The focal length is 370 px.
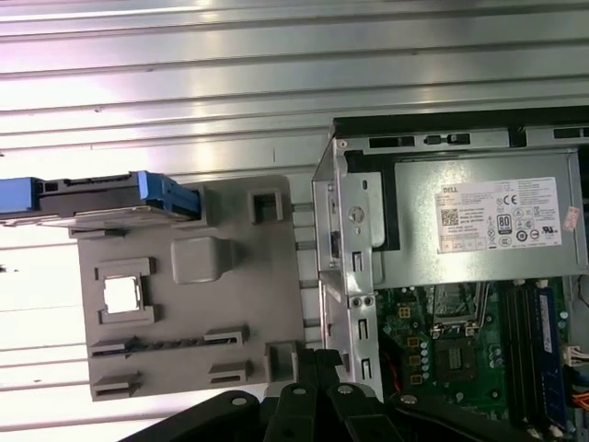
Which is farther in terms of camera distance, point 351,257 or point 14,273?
point 14,273

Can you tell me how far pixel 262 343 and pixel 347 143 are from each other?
0.234 meters

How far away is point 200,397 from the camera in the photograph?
14.42 inches

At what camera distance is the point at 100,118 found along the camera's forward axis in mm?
380

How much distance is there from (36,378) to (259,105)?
0.363 m

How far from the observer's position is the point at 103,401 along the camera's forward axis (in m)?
0.367

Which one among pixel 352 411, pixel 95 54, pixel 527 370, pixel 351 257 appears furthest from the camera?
pixel 95 54

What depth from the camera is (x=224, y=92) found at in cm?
38.3

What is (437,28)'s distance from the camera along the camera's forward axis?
0.391 meters

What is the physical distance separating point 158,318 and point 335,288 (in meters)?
0.202

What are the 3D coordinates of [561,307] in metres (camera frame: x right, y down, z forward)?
(0.271, 0.081, 0.363)

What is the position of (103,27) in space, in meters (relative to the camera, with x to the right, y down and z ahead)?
(-0.201, -0.212, 0.383)

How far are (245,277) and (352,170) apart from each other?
19.6 cm

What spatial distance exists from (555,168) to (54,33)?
47.5 cm

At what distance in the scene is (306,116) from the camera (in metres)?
0.384

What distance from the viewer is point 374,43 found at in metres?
0.389

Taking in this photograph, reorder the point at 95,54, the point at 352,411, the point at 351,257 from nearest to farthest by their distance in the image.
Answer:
the point at 352,411 → the point at 351,257 → the point at 95,54

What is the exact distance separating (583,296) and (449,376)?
16.3 centimetres

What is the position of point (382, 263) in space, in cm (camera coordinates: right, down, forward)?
(5.4, 2.2, 21.9)

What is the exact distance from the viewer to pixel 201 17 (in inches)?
15.17

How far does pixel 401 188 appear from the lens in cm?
22.1

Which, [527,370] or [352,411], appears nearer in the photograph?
[352,411]

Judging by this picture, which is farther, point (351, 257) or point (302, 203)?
point (302, 203)
